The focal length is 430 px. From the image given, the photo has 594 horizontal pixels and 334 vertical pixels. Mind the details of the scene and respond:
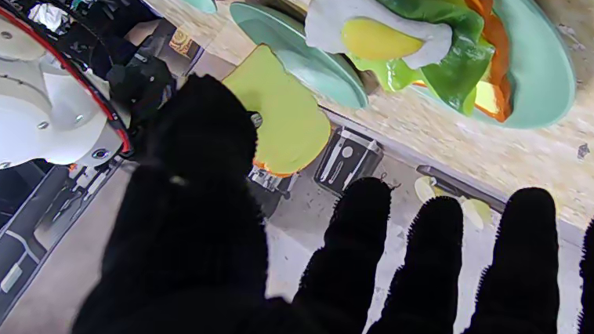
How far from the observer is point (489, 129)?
36.1cm

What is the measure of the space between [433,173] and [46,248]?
810 mm

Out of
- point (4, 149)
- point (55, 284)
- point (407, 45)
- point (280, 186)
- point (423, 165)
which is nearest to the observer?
point (407, 45)

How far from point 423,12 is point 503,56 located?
0.06 m

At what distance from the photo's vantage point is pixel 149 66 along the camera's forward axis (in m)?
0.41

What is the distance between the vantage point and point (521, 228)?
11.8 centimetres

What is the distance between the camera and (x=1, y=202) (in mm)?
4100

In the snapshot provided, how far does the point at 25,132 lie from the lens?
0.34m

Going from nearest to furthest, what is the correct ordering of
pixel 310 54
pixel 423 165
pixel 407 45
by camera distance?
pixel 407 45
pixel 310 54
pixel 423 165

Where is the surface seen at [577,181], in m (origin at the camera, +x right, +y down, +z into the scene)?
(0.245, 0.013, 0.339)

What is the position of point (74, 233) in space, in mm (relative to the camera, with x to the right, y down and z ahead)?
(-440, 133, 963)

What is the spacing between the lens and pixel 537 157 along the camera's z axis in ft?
1.14

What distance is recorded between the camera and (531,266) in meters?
0.11

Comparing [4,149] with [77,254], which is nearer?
[4,149]

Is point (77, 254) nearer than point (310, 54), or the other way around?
point (310, 54)

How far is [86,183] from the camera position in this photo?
1.00 metres

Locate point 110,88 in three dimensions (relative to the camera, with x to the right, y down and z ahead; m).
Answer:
(-0.157, -0.068, 0.402)

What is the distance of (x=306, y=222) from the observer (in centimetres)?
72.7

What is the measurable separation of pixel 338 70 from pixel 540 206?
0.36 meters

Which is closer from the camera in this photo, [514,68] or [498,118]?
[514,68]

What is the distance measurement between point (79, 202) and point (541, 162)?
3.019 ft

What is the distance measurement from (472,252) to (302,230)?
0.921ft

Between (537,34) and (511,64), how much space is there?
0.153ft
